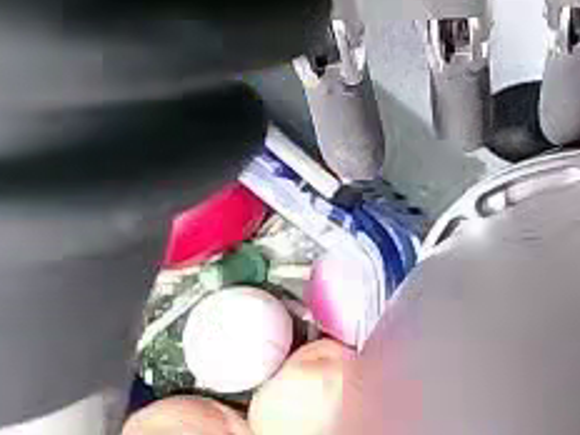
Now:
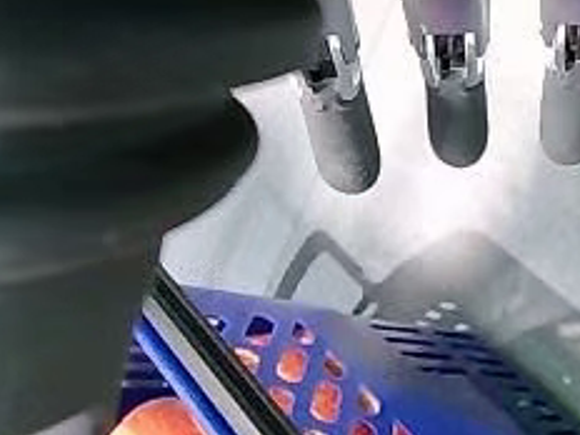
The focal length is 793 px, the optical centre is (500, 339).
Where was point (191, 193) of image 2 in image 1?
on the gripper
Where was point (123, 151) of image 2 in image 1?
on the gripper
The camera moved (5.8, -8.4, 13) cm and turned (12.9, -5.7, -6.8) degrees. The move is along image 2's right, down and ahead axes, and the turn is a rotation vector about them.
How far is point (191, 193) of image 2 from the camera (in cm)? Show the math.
Match in image 1: it moves with the camera, so can't triangulate
Estimated depth ≈ 6.0 cm
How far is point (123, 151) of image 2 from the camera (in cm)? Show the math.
Match in image 1: it moves with the camera, so can't triangulate
Estimated depth ≈ 5.4 cm
